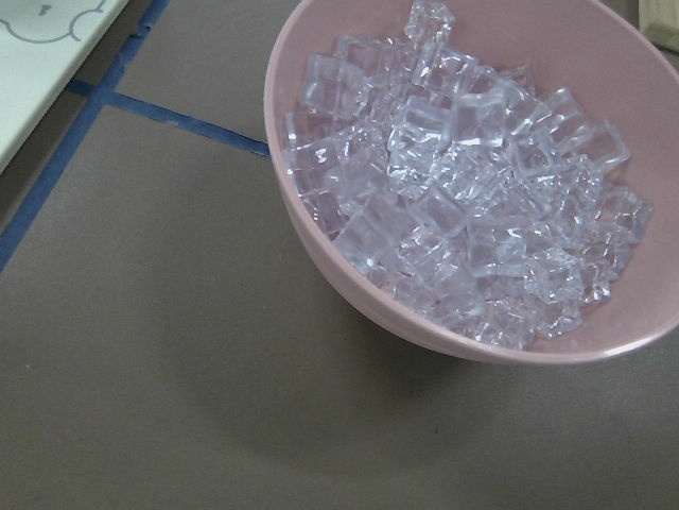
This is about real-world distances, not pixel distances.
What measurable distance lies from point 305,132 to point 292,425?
0.14 metres

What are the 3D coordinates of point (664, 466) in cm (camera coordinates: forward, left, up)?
(26.3, -17.4, -11.2)

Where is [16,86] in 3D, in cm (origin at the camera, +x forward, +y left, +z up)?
(27.4, 18.1, 9.6)

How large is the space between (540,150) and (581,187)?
28 millimetres

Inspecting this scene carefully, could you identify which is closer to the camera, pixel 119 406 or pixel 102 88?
pixel 119 406

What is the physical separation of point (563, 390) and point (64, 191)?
28.9 cm

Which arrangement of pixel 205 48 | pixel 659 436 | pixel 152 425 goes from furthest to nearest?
pixel 205 48 → pixel 659 436 → pixel 152 425

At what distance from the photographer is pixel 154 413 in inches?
8.96

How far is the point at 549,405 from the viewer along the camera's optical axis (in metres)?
0.26

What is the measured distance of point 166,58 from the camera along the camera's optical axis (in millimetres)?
305

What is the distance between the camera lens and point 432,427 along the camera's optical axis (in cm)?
24.8

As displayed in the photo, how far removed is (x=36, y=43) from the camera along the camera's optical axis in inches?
11.45

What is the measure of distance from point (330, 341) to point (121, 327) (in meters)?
0.10

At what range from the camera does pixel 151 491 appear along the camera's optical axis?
215 millimetres

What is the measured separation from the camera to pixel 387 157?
22.8cm

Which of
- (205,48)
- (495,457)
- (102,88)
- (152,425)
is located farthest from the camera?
(205,48)

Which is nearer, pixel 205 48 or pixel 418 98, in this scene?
pixel 418 98

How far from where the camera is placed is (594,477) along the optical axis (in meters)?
0.25

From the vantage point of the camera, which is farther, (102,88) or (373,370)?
(102,88)

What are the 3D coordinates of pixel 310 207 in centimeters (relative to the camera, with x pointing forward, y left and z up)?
(20.8, 1.3, 2.1)

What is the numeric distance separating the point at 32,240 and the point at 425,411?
0.711 ft

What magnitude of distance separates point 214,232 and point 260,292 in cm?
4.2

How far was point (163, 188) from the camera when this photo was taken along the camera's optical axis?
0.892ft
